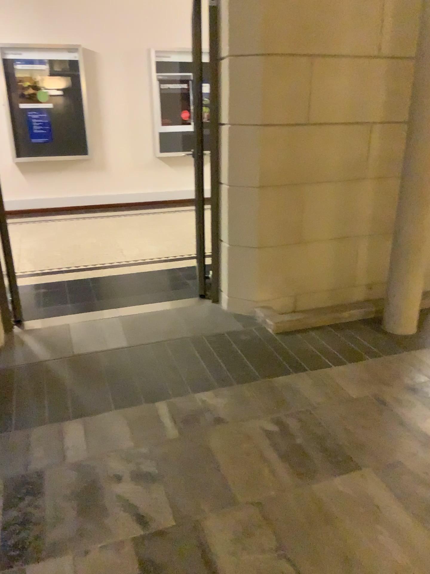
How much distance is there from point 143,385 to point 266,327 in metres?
1.02

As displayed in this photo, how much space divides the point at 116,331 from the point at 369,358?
1627 millimetres

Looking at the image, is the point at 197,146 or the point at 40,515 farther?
the point at 197,146

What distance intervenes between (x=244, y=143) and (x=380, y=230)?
128 centimetres

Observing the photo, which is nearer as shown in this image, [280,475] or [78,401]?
[280,475]

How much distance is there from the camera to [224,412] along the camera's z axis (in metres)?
2.36

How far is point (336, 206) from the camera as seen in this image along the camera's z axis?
3367mm

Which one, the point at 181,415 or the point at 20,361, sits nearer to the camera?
the point at 181,415

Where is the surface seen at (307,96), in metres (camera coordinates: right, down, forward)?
(0.59, -1.17, 3.01)

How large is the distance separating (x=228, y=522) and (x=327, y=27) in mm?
2787

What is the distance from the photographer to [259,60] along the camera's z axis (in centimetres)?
285

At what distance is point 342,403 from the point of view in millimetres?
2434

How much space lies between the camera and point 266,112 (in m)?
2.96

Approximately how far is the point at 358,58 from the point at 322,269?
1.42 m

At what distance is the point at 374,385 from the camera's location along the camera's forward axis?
2.58 meters

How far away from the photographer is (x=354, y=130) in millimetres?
3209

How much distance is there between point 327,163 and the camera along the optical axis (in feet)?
10.6

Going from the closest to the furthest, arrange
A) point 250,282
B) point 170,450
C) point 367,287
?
point 170,450
point 250,282
point 367,287

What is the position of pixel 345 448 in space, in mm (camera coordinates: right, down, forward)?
(582, 745, 2111)

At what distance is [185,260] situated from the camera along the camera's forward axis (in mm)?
4699

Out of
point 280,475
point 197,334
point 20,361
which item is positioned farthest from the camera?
point 197,334

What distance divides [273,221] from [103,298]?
4.88 feet

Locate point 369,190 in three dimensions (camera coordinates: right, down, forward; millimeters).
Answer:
(1122, -650, 3426)
